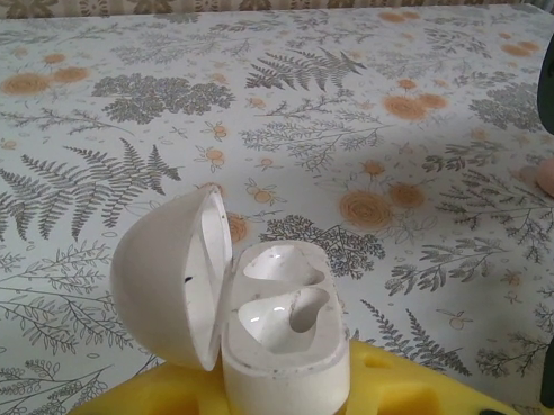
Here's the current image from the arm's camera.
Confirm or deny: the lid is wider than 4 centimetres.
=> no
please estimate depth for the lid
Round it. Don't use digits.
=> seven centimetres
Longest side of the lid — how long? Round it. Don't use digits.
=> three centimetres
